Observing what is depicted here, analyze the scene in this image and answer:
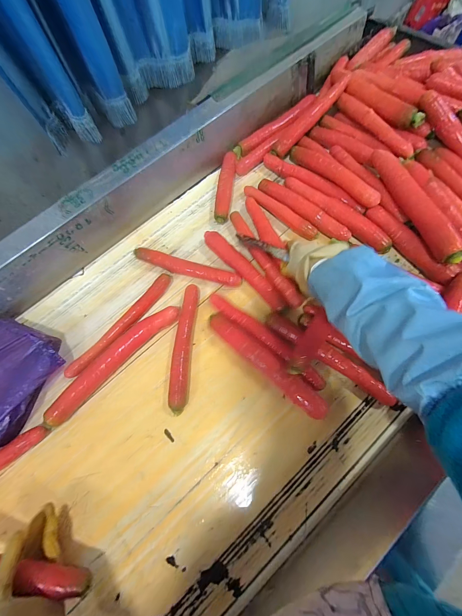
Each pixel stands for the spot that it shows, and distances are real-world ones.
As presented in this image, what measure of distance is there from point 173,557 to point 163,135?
78.4cm

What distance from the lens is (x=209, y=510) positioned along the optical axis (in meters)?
0.406

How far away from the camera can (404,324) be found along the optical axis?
0.904 ft

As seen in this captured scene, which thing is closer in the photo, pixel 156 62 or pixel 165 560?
pixel 165 560

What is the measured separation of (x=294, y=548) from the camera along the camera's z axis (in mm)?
376

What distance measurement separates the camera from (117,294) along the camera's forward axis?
1.842 feet

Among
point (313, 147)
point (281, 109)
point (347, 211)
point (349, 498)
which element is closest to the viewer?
point (349, 498)

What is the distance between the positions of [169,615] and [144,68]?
1667 mm

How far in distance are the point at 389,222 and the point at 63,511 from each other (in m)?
0.807

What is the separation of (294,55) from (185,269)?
0.577 m

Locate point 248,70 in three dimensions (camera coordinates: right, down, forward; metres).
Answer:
(0.039, -0.541, 0.579)

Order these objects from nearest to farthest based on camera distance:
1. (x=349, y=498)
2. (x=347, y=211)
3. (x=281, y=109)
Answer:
(x=349, y=498) < (x=347, y=211) < (x=281, y=109)

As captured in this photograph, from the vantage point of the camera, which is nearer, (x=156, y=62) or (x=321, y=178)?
(x=321, y=178)

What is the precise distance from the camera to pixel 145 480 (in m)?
0.435

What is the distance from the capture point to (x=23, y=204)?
4.081ft

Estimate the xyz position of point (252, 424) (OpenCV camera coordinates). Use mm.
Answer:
(37, 207, 450)

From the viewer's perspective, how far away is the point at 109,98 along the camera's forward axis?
102.8cm

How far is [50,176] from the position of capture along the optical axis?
123.4 centimetres

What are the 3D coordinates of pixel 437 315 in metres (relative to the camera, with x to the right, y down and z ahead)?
(0.211, 0.008, 0.260)

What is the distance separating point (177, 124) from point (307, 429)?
26.45 inches

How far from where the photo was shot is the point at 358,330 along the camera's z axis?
1.055 ft

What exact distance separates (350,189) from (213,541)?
68.3cm

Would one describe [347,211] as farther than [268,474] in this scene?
Yes
